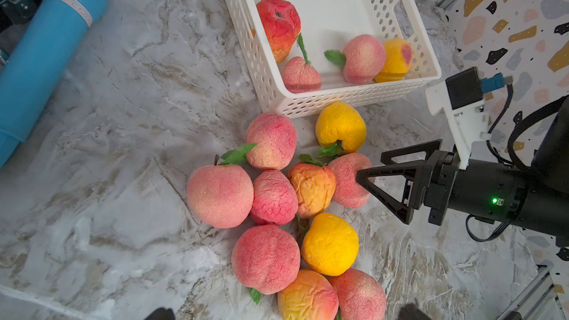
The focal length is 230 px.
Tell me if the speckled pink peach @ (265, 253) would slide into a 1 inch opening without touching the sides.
No.
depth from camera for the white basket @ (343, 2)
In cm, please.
The camera is 46.1 centimeters from the white basket @ (343, 2).
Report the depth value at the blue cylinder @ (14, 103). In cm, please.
20.3 centimeters or so.
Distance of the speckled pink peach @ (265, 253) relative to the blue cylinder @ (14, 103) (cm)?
Straight line: 25.5 centimeters.
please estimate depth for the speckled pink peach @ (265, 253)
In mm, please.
I'd estimate 235 millimeters.
